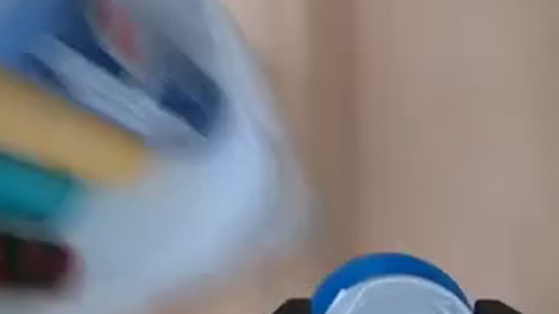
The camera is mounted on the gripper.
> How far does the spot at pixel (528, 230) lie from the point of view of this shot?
The spot at pixel (528, 230) is at a depth of 27.7 centimeters.
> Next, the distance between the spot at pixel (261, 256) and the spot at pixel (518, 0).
In the real scene, the spot at pixel (261, 256) and the spot at pixel (518, 0) are separated by 18.0 centimeters, point to point.
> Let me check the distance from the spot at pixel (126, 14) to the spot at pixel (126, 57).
Between the spot at pixel (126, 14) and the spot at pixel (126, 57), the distance is 2.2 centimeters.
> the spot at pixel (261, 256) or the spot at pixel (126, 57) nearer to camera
Between the spot at pixel (126, 57) and the spot at pixel (261, 256), the nearer to the camera turns out to be the spot at pixel (126, 57).
